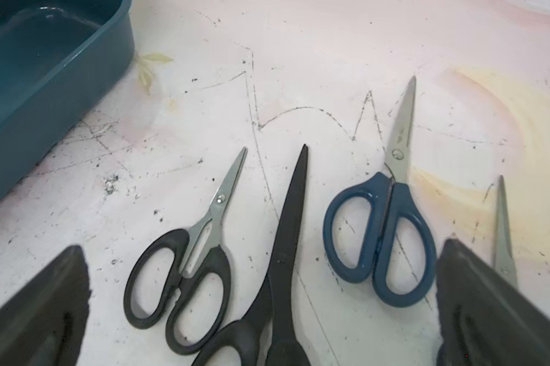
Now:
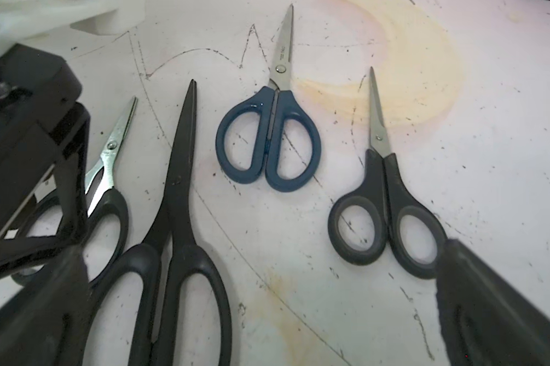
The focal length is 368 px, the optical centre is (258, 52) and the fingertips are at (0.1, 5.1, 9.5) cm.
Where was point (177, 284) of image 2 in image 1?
out of view
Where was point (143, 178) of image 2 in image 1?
[247, 241]
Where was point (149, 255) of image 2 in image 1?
[249, 334]
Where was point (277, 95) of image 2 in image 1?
[392, 187]
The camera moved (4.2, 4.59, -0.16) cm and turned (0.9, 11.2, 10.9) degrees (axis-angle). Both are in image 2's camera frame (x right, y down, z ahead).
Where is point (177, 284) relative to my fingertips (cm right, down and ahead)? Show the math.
Match in image 1: out of view, so can't triangulate
Depth by eye ≈ 18.4 cm
Right of the camera ≈ -4.0 cm
Down from the camera ≈ 10.8 cm
Offset = (right, down, depth) − fingertips = (-4.0, 10.8, 18.4) − (0.1, 5.1, 9.5) = (-4.1, 5.7, 8.9) cm
Between the fingers? no
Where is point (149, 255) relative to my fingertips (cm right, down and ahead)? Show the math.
Match in image 1: (249, 334)
Lens distortion: small
Corrected for the turn = (249, 334) rotated by (-0.9, -11.2, -10.9) degrees = (232, 350)
Parallax in y = 350 − 255 = 95 px
Pixels from centre = 350 − 52 = 298 px
Depth = (focal length × move down − pixels from centre × move ahead) ÷ parallax = (368 × 4.59 − 298 × (-0.16)) ÷ 95 = (1689.12 − (-47.68)) ÷ 95 = 1736.8 ÷ 95 = 18.3 cm
Right of the camera ≈ -5.4 cm
Down from the camera ≈ 9.4 cm
Offset = (right, down, depth) − fingertips = (-5.4, 9.4, 18.3) − (0.1, 5.1, 9.5) = (-5.5, 4.3, 8.8) cm
Between the fingers? no
